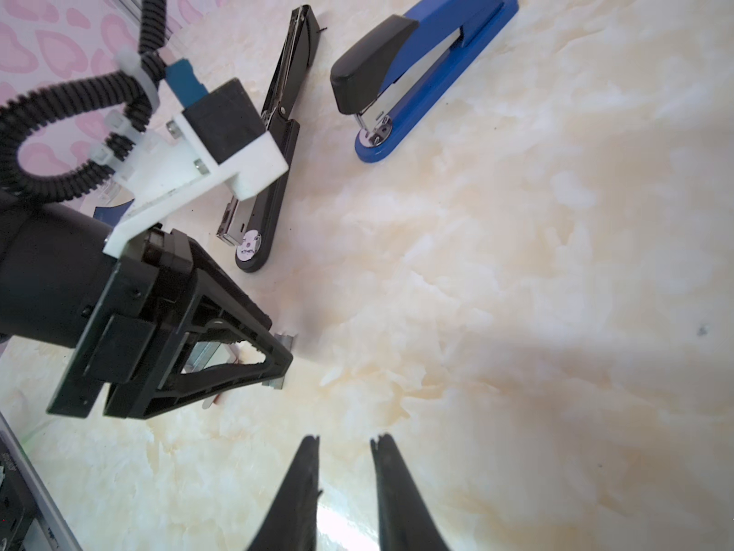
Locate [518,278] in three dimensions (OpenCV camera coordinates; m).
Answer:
(0.082, 0.001, 0.174)

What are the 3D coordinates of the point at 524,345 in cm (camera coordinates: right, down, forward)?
(7.9, 3.3, 16.2)

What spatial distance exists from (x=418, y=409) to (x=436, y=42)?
0.742 feet

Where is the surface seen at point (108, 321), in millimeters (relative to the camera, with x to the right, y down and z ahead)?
(-97, 16, 108)

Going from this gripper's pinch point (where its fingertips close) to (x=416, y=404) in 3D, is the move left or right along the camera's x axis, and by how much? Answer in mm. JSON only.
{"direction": "right", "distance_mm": 35}

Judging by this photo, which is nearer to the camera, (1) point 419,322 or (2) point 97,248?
(2) point 97,248

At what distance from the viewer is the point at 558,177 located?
0.603 ft

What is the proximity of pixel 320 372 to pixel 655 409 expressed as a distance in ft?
0.542

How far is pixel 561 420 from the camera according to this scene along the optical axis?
0.478ft

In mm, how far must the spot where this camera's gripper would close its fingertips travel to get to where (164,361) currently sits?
87

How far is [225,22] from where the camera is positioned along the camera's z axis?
1.682ft

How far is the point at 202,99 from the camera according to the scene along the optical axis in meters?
0.133

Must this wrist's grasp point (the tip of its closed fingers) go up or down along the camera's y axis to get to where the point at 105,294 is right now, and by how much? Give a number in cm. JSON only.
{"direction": "up", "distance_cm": 4.4}

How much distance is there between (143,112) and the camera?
129 mm

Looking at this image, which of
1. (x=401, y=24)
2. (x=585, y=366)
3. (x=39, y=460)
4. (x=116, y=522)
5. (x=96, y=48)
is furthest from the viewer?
(x=96, y=48)

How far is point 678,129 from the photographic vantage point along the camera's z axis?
167mm

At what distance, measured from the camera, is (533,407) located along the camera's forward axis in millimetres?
152

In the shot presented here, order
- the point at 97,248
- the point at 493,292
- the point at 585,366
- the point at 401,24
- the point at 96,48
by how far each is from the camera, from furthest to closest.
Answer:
the point at 96,48 > the point at 401,24 > the point at 493,292 > the point at 585,366 > the point at 97,248

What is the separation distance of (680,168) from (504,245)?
0.083 meters

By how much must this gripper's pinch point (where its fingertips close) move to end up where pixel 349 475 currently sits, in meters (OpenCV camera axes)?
(-0.002, 0.056, 0.081)

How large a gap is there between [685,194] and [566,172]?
0.162 ft

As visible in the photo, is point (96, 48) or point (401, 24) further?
point (96, 48)

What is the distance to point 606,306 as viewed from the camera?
15.4cm

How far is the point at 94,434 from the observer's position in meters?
0.287

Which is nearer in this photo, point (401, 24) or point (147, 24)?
point (147, 24)

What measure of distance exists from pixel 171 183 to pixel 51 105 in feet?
0.159

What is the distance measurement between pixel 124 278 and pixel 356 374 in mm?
133
